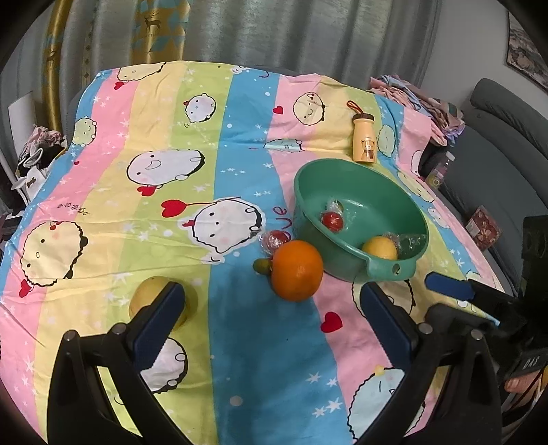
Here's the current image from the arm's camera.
Which way the wrapped fruit located at (x=274, y=240) moves to reach the green bowl located at (x=360, y=192), left or right in the image: right.
In distance from the camera, the orange located at (x=297, y=270) compared with the green bowl located at (x=360, y=192) is closer.
Toward the wrapped fruit located at (x=274, y=240), the orange located at (x=297, y=270) needs a camera-frame move of 0.9 inches left, 1.0 inches up and 2.2 inches forward.
